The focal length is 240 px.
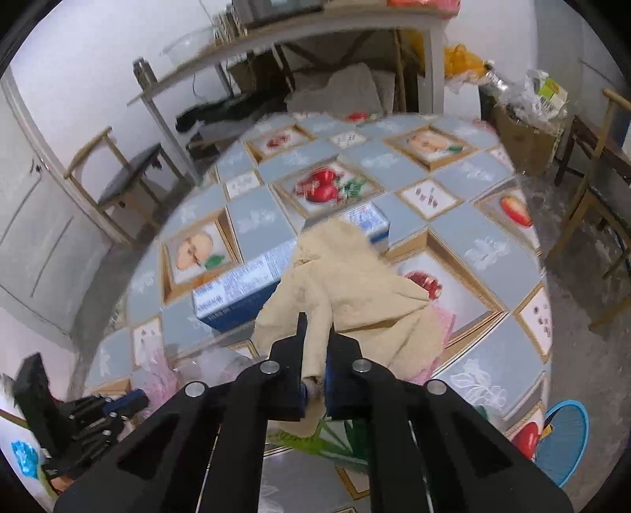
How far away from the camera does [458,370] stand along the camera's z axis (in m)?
0.166

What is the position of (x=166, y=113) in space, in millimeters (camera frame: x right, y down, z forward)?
(-867, -872, 1048)

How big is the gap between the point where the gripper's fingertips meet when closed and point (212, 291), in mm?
133

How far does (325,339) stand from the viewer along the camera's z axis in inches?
3.78

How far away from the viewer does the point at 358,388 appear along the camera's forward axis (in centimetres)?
7.1

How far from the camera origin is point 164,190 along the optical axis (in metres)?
1.471

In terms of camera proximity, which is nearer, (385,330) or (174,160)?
(385,330)

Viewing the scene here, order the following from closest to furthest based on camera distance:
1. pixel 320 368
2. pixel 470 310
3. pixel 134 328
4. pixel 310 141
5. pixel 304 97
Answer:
1. pixel 320 368
2. pixel 470 310
3. pixel 134 328
4. pixel 310 141
5. pixel 304 97

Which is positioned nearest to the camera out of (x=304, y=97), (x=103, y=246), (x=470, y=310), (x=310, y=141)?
(x=470, y=310)

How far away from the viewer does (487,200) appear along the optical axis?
0.255 metres

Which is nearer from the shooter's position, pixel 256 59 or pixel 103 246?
pixel 256 59

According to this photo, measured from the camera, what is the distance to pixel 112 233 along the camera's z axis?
123.3 cm

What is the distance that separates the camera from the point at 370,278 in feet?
0.439

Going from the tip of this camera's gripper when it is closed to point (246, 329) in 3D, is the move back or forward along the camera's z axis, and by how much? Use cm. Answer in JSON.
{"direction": "forward", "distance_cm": 11.1}

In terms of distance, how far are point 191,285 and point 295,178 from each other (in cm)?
22.4

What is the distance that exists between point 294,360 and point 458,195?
0.302 meters

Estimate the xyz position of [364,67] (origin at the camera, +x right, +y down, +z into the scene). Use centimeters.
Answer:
(24.6, -91.9, 86.5)

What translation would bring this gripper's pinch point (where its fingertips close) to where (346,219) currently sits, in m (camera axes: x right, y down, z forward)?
(0.031, -0.076, 0.099)

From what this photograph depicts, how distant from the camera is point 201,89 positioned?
42.81 inches

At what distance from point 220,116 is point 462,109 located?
4.220ft

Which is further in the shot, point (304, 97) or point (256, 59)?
point (256, 59)

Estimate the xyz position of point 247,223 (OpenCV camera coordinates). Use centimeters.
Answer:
(-9.2, -5.4, 33.3)

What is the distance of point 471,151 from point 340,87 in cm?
88.0

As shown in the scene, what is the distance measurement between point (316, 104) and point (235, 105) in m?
0.356

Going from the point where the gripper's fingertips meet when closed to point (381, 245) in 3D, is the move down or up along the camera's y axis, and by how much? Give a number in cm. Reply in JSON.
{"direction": "up", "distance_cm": 5.2}

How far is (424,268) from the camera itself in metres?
0.232

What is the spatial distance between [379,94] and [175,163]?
1.163 m
